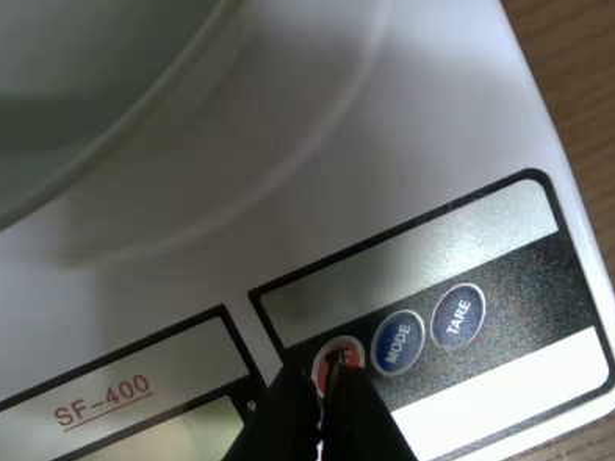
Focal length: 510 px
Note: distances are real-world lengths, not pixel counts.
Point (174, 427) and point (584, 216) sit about one hundred millimetres from each other.
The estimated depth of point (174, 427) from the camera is one hundred fourteen millimetres.
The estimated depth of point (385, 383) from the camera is one hundred thirteen millimetres.
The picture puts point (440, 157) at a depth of one hundred five millimetres.
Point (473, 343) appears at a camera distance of one hundred eleven millimetres.
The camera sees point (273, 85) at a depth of one hundred one millimetres.
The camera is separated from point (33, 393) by one hundred thirteen millimetres.
